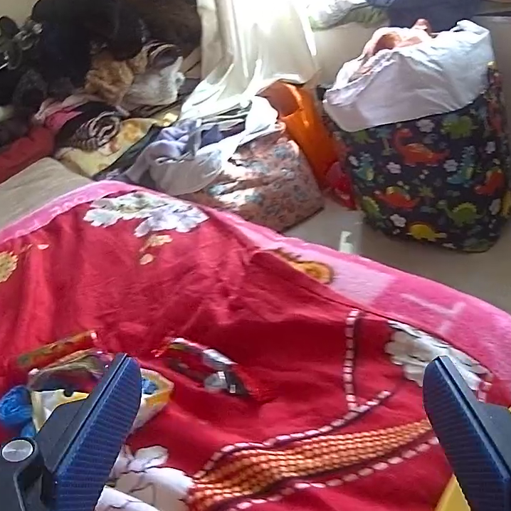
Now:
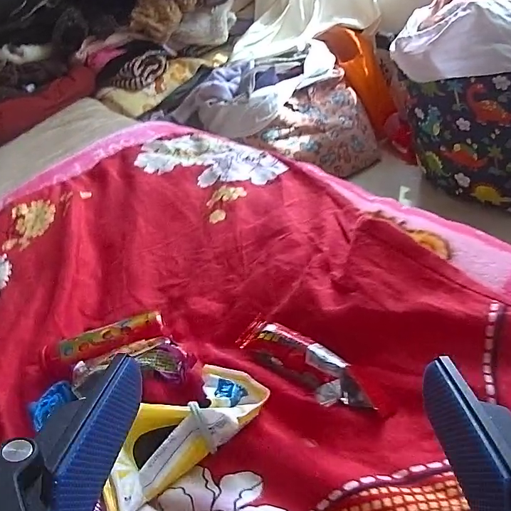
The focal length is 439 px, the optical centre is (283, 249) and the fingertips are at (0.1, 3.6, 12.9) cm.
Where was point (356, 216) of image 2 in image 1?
[253, 252]
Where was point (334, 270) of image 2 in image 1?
[231, 294]
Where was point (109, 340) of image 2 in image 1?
[56, 352]
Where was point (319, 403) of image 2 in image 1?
[210, 392]
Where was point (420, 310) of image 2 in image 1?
[293, 320]
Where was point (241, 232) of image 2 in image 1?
[163, 270]
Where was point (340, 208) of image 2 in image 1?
[244, 247]
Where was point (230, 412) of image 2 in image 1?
[143, 401]
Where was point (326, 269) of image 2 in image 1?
[224, 294]
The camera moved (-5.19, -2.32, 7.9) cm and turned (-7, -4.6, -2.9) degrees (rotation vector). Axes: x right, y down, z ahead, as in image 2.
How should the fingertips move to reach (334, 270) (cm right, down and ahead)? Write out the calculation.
Match in image 1: (231, 294)
Lens distortion: small
With the camera's turn undone = (231, 294) rotated by (7, 4.6, 2.9) degrees = (266, 238)
Parallax in x = 266 - 334 = -68 px
Pixels from centre = 266 - 283 = -17 px
Depth = (focal length * move right - pixels from centre * move ahead) / parallax = (439 * (-5.19) - (-17) * 7.9) / (-68) = (-2278.41 - (-134.3)) / (-68) = -2144.11 / (-68) = 31.5 cm
Right of the camera = (x - centre x) * depth / focal length = (334 - 283) * 31.5 / 439 = 3.7 cm
Down from the camera = (y - centre y) * depth / focal length = (270 - 249) * 31.5 / 439 = 1.5 cm
From the fingertips = (right, down, depth) - fingertips = (3.7, 1.5, 31.5) - (0.1, 3.6, 12.9) = (3.6, -2.1, 18.6) cm
Would closing now pinch that exact spot? no
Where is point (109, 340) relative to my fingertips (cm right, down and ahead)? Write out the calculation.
Match in image 1: (56, 352)
Lens distortion: too large to triangulate
Depth by eye ≈ 26.5 cm
Right of the camera ≈ -11.3 cm
Down from the camera ≈ 5.9 cm
From the fingertips = (right, down, depth) - fingertips = (-11.3, 5.9, 26.5) - (0.1, 3.6, 12.9) = (-11.4, 2.3, 13.6) cm
Would closing now pinch that exact spot? no
